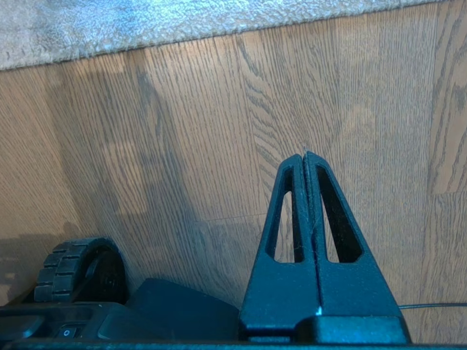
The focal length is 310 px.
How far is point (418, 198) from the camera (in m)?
0.48
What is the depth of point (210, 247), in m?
0.54
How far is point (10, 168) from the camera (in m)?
0.48
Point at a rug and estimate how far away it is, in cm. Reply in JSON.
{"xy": [22, 32], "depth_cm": 39.2}
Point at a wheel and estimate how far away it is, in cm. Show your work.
Position in the image: (80, 276)
Edge pixels: (40, 269), (125, 270)
Size in pixels = sqrt((125 - 40)^2 + (270 - 269)^2) = 85 px
True size ≈ 13.2 cm
Distance from the camera = focal length * true size / size in pixels = 310 * 13.2 / 85 = 48.1 cm
